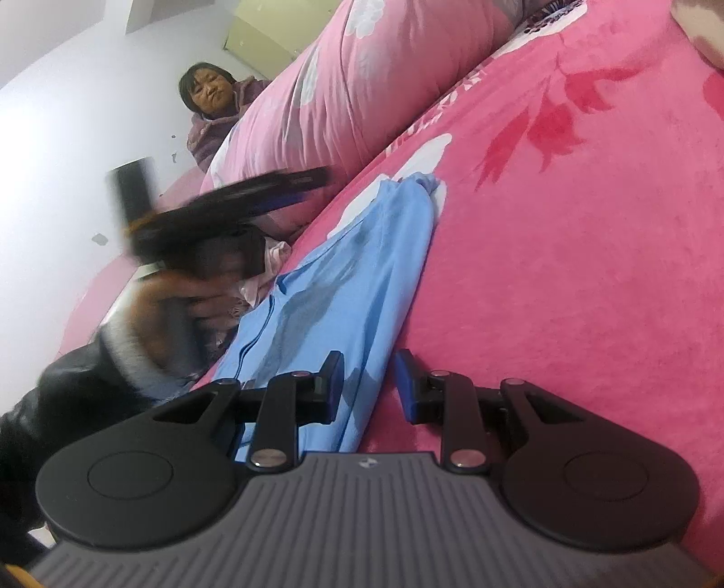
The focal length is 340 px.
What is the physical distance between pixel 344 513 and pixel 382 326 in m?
0.118

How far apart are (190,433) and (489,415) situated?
2.95 inches

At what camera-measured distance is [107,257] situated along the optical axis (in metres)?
1.295

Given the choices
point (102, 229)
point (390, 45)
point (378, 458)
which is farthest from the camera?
point (102, 229)

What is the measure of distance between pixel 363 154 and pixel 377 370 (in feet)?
1.253

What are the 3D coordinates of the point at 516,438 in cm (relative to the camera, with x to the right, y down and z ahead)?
(3.4, 3.5, 6.9)

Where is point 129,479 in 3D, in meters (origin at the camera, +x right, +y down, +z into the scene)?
(-0.045, 0.035, 0.044)

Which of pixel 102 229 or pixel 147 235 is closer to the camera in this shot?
pixel 147 235

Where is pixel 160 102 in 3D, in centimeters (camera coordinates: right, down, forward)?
(-132.4, -119.0, 160.1)

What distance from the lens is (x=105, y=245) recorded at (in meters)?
1.299

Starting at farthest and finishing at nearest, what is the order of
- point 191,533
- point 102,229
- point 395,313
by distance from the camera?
point 102,229
point 395,313
point 191,533

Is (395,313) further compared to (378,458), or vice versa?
(395,313)

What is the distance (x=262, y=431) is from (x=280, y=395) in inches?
0.63

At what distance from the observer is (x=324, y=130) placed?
44.8 cm

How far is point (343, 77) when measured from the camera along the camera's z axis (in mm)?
405

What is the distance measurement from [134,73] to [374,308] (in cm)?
254.5

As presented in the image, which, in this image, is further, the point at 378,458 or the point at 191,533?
the point at 378,458

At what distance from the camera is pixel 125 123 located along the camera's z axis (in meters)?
1.453

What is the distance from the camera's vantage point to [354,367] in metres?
0.151

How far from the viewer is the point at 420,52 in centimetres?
33.8

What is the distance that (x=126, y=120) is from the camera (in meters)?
1.457

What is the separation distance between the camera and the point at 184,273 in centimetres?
24.6

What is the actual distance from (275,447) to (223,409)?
20 millimetres
